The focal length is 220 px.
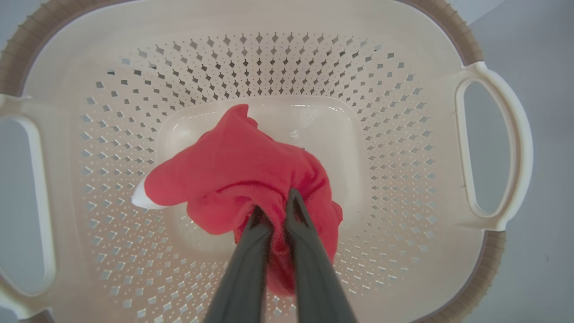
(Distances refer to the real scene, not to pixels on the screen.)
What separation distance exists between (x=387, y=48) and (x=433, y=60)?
33 mm

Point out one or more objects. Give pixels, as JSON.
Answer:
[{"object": "cream-white perforated plastic basket", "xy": [278, 58]}, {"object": "bright red fabric garment", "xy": [233, 166]}]

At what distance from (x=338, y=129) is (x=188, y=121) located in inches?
6.47

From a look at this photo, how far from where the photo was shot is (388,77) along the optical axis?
163mm

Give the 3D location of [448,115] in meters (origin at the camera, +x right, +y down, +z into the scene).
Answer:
(0.101, -0.036, 0.134)

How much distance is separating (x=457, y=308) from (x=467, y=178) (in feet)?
0.243

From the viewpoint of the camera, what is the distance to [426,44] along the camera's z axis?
13.1 centimetres

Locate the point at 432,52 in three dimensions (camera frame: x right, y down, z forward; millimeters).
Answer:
(89, -75, 130)

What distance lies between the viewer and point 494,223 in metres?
0.112

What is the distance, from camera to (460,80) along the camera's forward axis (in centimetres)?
12.3

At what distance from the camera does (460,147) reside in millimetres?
130

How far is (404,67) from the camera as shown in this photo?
0.491ft

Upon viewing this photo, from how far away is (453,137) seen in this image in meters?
0.134

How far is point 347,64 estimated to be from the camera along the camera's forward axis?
0.598 feet
